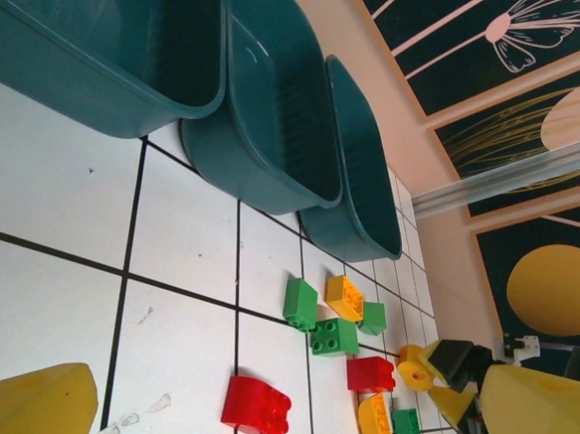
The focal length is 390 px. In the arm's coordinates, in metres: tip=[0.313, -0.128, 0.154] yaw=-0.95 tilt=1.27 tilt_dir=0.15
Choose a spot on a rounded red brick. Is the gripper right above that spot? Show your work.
Rounded red brick: pixel (257, 407)
Where the gripper would land: (4, 423)
Gap right in the picture ≈ 0.146 m
Gap up in the picture ≈ 0.024 m
Picture right, in the arm's axes = (cos(yaw), sin(yaw)) = (cos(-0.95), sin(-0.95)) = (0.582, -0.813)
Picture up, in the arm's axes = (-sin(yaw), cos(yaw)) = (0.813, 0.582)
Move = gap right × picture right + gap up × picture up = 0.146 × (0.582, -0.813) + 0.024 × (0.813, 0.582) = (0.104, -0.105) m
New position = tip + move = (0.313, -0.128) + (0.104, -0.105) = (0.417, -0.233) m
Length of the move = √(0.104² + (-0.105)²) = 0.148 m
Lined up (within 0.02 m)? 0.148 ≥ 0.02, so no
